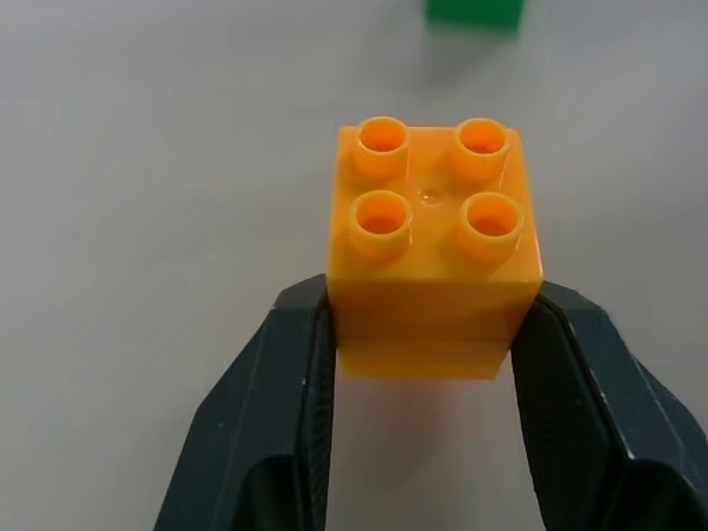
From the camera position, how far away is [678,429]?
0.060 metres

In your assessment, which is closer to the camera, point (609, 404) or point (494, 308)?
point (609, 404)

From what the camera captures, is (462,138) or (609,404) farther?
(462,138)

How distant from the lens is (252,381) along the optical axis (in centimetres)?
6.9

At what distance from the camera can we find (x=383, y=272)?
0.081 meters

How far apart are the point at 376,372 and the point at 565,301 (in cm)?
3.7

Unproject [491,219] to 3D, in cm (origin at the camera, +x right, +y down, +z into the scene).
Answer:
(2.1, -0.7, 8.3)

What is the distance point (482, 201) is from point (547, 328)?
0.069ft

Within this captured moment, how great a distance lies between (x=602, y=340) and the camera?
0.232 ft

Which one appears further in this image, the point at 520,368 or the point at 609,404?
the point at 520,368

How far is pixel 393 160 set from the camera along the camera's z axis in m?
0.089

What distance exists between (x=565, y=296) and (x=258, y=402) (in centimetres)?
4.8

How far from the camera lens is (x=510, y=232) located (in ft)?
0.254

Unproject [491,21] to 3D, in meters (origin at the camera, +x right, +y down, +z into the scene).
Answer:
(0.046, -0.082, 0.181)

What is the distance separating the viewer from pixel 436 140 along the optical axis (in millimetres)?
96

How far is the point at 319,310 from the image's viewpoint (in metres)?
0.085

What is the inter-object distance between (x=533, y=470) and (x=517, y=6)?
0.153 meters

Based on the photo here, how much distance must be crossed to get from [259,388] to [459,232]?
0.118 ft

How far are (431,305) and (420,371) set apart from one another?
0.061ft

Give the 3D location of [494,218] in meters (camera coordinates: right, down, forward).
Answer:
(0.021, -0.007, 0.083)

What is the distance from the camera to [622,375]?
6.5 centimetres
